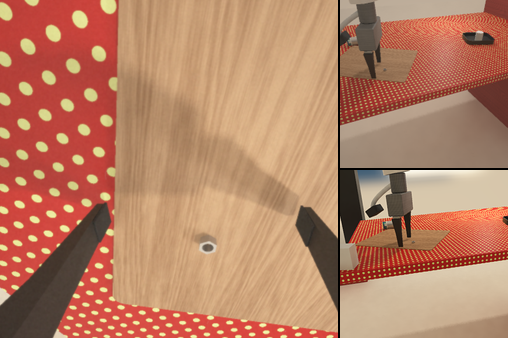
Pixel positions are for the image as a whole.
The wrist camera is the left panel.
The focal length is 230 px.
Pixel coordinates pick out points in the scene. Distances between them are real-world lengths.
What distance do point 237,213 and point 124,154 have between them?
67 mm

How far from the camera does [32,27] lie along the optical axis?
91 millimetres

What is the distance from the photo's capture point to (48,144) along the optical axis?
0.386 feet

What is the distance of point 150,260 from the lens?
0.493ft

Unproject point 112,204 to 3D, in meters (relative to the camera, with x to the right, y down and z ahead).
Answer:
(-0.030, 0.019, 0.132)

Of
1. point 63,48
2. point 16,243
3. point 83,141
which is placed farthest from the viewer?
point 16,243

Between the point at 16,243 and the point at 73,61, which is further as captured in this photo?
the point at 16,243

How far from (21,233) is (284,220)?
0.515ft

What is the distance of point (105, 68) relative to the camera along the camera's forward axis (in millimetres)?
95

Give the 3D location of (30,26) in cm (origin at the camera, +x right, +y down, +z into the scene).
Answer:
(-5.1, -5.3, 9.1)

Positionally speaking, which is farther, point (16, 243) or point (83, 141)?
point (16, 243)

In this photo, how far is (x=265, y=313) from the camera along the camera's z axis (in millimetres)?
168

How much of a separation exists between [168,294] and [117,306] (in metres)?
0.05

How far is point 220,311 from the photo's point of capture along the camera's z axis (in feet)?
0.57

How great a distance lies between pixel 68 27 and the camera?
89 mm

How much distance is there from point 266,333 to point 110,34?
0.777ft

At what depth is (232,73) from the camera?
3.39 inches
